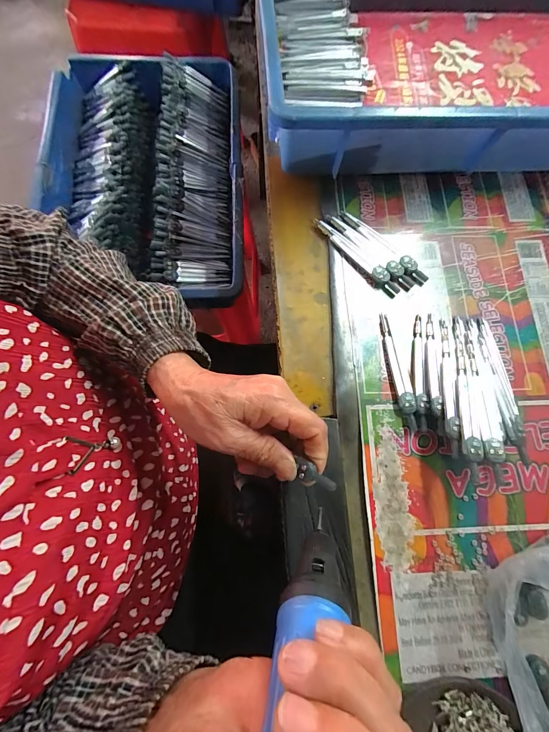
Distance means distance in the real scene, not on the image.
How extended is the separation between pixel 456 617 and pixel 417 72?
1.908ft

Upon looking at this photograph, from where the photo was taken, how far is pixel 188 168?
1.584ft

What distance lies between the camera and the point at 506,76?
0.39 meters

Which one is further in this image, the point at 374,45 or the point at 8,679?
the point at 374,45

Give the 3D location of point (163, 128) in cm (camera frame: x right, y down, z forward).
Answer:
(-16.9, -36.0, 47.9)

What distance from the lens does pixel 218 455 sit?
745mm

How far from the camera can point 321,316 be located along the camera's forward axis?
31.2 cm

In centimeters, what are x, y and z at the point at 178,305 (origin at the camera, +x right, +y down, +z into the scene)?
(-8.1, -5.1, 26.8)

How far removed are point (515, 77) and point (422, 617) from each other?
60.4 cm

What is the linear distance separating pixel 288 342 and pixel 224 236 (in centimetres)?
28.0

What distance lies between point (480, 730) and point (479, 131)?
0.48 m

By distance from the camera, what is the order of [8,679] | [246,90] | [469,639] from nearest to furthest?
[8,679], [469,639], [246,90]

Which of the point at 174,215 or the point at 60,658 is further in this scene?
the point at 174,215

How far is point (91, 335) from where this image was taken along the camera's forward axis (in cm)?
24.6

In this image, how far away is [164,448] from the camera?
34.5 centimetres

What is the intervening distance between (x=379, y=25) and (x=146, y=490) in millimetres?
619

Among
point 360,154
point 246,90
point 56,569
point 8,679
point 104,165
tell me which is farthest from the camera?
point 246,90

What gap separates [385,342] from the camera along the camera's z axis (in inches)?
11.92

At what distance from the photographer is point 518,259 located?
1.092 feet

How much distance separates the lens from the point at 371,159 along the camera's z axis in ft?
1.08

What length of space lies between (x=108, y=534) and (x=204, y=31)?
99.1 centimetres

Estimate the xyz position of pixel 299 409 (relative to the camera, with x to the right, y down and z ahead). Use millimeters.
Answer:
(17, 29, 215)

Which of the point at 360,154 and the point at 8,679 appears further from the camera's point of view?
the point at 360,154
